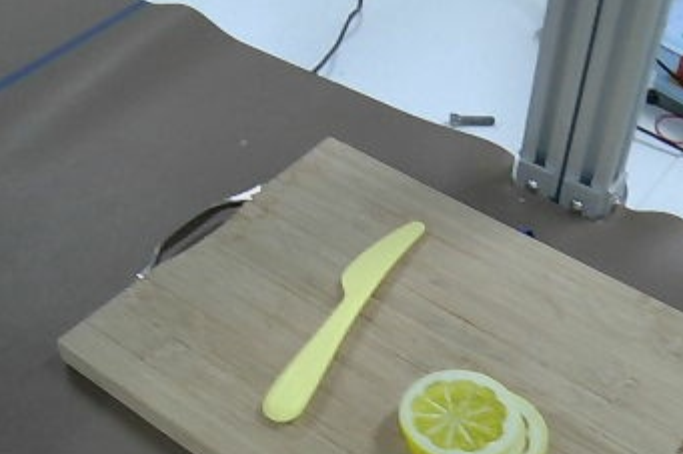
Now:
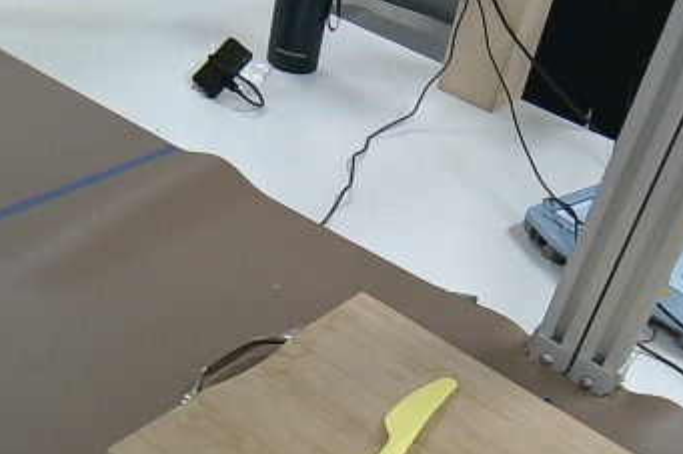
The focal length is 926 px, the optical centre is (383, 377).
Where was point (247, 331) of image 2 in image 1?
[210, 196]
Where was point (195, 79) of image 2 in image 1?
out of view
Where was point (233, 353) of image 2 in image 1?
[190, 223]
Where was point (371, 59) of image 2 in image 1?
out of view
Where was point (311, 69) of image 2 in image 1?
out of view
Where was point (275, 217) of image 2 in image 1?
[247, 64]
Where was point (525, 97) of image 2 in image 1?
out of view
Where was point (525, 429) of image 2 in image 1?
[500, 268]
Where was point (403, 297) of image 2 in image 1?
[381, 135]
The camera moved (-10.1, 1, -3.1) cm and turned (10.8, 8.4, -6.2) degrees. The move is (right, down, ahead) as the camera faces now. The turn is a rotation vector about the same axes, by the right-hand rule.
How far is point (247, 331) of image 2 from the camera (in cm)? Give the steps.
Match in image 1: (210, 196)
Lens distortion: small
With the camera's turn undone = (210, 196) rotated by (-10.8, -8.4, 6.2) degrees = (81, 344)
Disparity in x = 81 - 247 = -166 px
Pixels from centre = 81 - 383 = -302 px
Depth = (focal length * move right - pixels from centre * move ahead) / disparity = (926 * (-10.1) - (-302) * (-3.1)) / (-166) = (-9352.6 - 936.2) / (-166) = -10288.8 / (-166) = 62.0 cm
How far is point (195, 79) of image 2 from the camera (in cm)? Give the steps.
Match in image 1: out of view, so can't triangulate
Depth: about 115.0 cm
